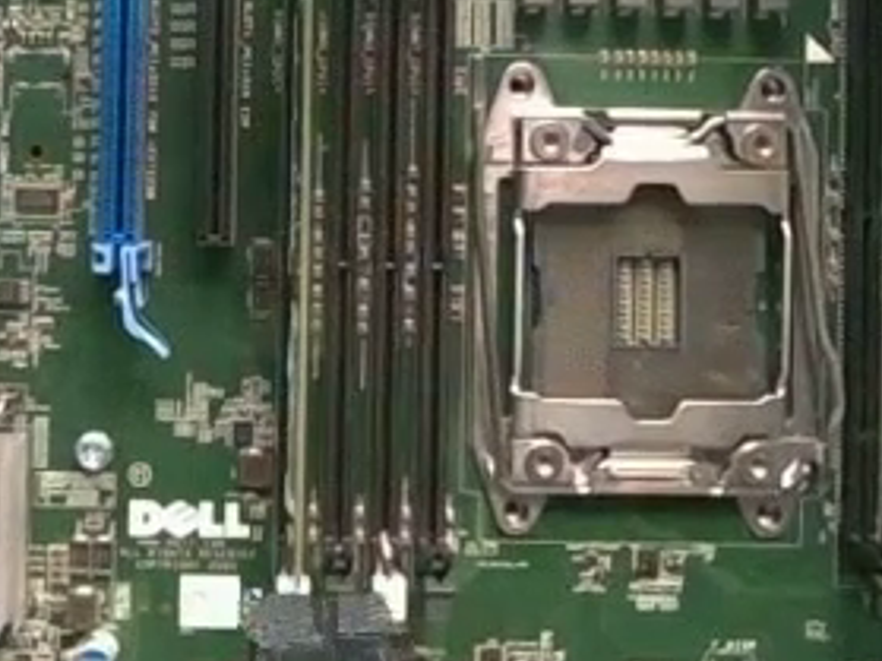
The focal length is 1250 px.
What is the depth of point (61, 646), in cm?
27.6
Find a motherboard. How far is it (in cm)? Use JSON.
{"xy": [393, 115], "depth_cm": 27.7}
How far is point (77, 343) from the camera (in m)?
0.28
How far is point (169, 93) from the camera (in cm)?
27.9
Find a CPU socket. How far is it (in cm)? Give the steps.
Position in the image: (637, 270)
Edges: (646, 109), (646, 494)
Span in pixels = 494 − 109 = 385 px
Actual span ≈ 8.4 cm
Distance = focal length × actual span ÷ span in pixels = 1250 × 8.4 ÷ 385 = 27.3 cm
